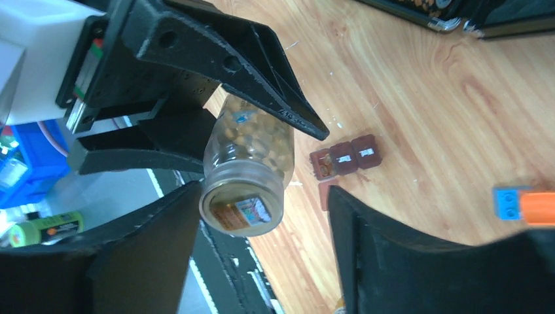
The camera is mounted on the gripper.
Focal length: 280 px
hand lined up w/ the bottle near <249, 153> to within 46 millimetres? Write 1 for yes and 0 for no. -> 1
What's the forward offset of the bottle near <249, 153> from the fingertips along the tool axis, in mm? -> 6
